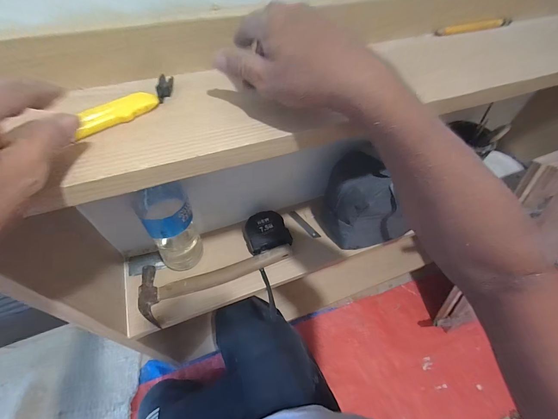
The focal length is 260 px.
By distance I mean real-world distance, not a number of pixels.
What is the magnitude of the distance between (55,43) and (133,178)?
15.3cm

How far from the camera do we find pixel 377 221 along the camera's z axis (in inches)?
19.54

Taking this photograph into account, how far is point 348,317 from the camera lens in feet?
2.98

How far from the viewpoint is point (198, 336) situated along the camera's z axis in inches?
29.27

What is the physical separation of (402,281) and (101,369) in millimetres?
1068

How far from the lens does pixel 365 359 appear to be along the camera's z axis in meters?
0.84

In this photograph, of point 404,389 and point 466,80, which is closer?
point 466,80

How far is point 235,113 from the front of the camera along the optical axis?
9.95 inches

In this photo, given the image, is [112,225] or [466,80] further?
[112,225]

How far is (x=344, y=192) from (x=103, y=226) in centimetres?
42.1

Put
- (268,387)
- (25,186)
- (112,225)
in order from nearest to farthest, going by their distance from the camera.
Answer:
(25,186)
(112,225)
(268,387)

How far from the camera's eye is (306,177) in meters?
0.58

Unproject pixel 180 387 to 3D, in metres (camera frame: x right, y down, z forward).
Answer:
(-0.247, 0.444, 0.659)

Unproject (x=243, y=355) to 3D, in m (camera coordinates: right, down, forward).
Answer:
(-0.079, 0.326, 0.590)

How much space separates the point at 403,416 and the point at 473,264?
78.0 centimetres

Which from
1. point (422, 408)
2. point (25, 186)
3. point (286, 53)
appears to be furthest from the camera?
point (422, 408)

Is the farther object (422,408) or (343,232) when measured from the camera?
(422,408)

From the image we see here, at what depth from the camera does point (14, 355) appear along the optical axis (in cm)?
81.9

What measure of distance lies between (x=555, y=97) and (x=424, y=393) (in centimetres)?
88.5

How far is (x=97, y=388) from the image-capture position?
776 mm

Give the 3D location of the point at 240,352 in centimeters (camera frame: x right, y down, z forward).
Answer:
(-8.6, 32.3, 59.5)

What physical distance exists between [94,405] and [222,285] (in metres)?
0.64

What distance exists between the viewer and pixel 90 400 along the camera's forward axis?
75.8 cm
